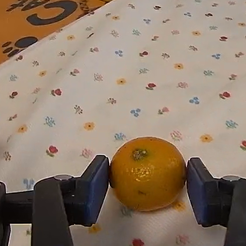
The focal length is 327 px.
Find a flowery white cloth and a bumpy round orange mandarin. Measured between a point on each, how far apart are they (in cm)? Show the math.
Flowery white cloth: at (227, 77), depth ≈ 24.6 cm
Bumpy round orange mandarin: at (148, 174), depth ≈ 13.2 cm
Gap across the image ≈ 7.4 cm
Depth gap = 24.6 − 13.2 = 11.4 cm
Distance = √(gap across the image² + depth gap²) = √(7.4² + 11.4²) = 13.6 cm
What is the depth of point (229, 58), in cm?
26.3
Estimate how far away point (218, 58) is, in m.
0.266
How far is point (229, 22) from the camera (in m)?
0.309
